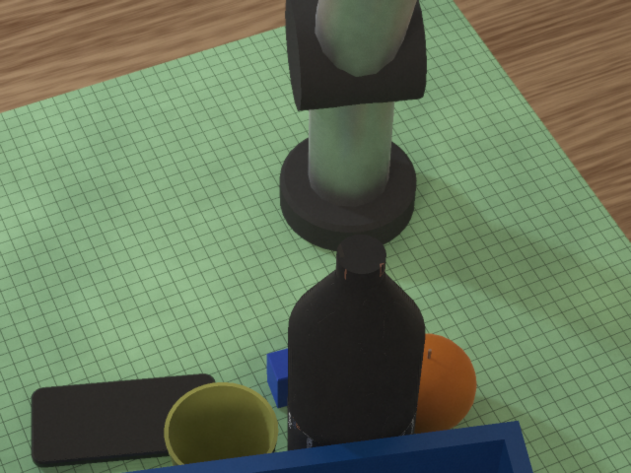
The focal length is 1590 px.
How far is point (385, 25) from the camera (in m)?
1.111
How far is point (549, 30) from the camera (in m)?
2.570
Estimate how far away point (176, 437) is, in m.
1.143
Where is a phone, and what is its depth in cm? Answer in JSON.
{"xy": [105, 419], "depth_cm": 123.4}
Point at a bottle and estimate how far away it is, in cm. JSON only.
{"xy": [354, 353], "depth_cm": 98.0}
